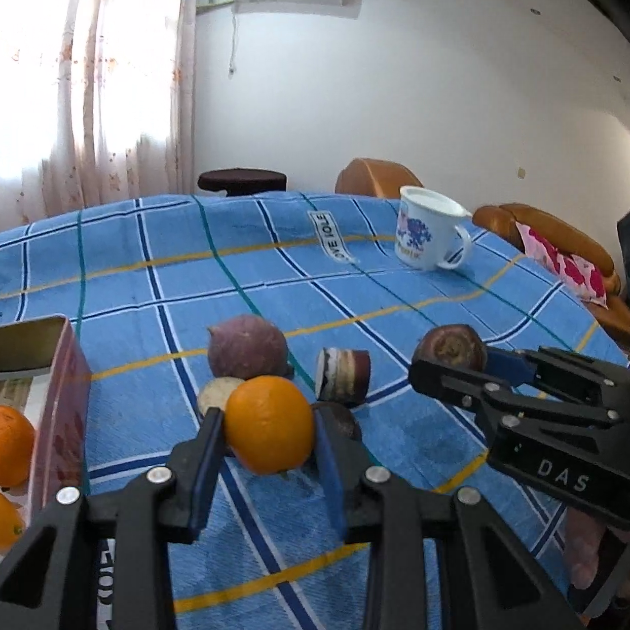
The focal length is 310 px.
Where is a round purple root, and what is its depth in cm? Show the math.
Position in the image: (246, 346)
Endpoints: (208, 348), (287, 345)
Span in the image = √((287 − 208)² + (348 − 345)²) = 79 px
Real span ≈ 4.5 cm
Depth = focal length × real span / span in the image = 310 × 4.5 / 79 = 17.7 cm
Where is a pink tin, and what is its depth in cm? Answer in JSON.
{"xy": [63, 397], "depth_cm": 13.4}
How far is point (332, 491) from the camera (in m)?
0.078
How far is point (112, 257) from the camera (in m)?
0.310
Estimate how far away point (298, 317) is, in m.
0.262
